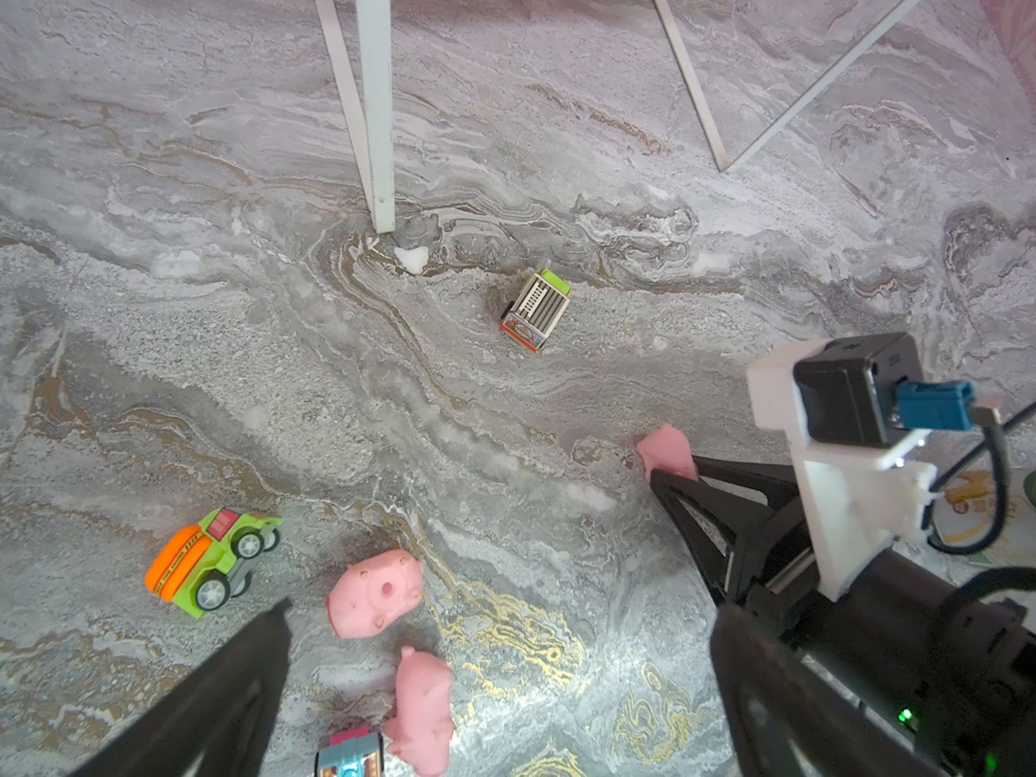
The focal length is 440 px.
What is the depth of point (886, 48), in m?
0.456
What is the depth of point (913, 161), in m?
0.425
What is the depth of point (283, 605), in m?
0.220
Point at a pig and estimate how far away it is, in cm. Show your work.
Position in the image: (377, 592)
Opposite edges: (354, 565), (394, 619)
Size in the image = √((394 − 354)² + (619 − 565)²) = 67 px
Actual size ≈ 3.1 cm
Depth = focal length × actual size ÷ size in the image = 440 × 3.1 ÷ 67 = 20.4 cm
